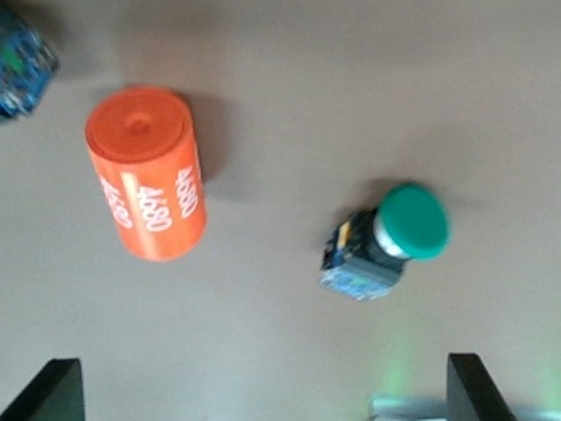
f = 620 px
[INFO] the orange cylinder width estimate: 0.043 meters.
[INFO] approx. length of the orange cylinder: 0.088 meters.
[INFO] range to the orange cylinder: 0.257 meters.
